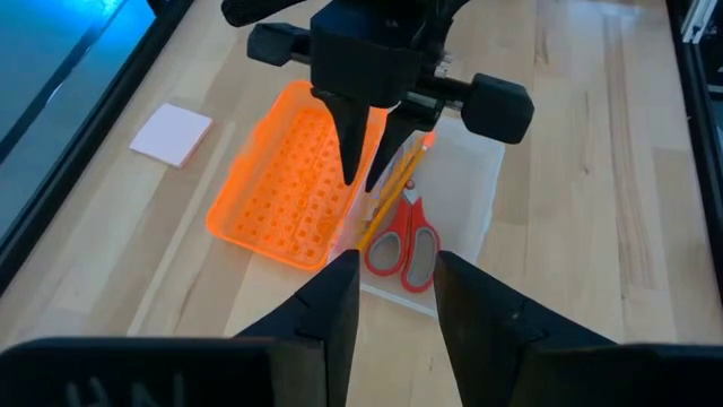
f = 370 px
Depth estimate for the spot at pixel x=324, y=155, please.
43.9 centimeters

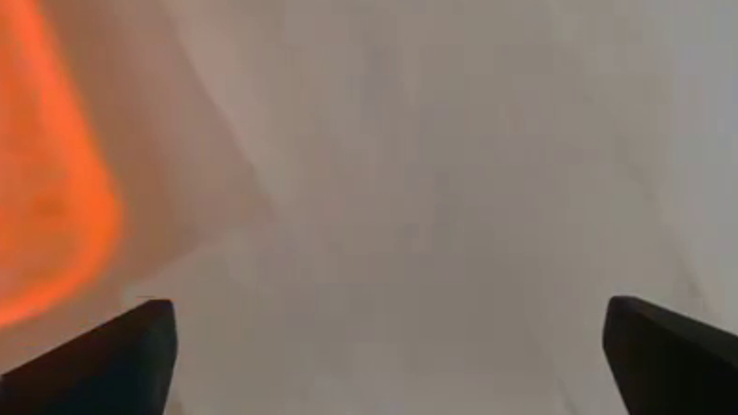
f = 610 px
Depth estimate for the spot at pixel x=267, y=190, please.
16.8 centimeters

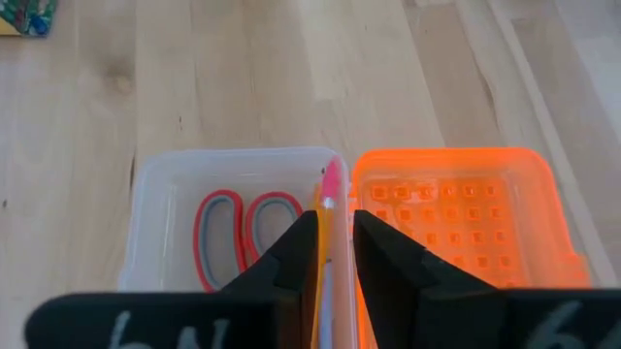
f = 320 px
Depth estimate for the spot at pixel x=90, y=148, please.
24.1 centimeters

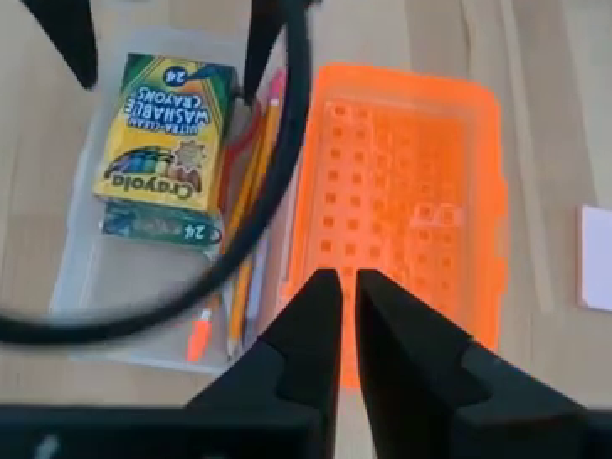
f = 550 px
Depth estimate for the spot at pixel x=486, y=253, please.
38.5 centimeters

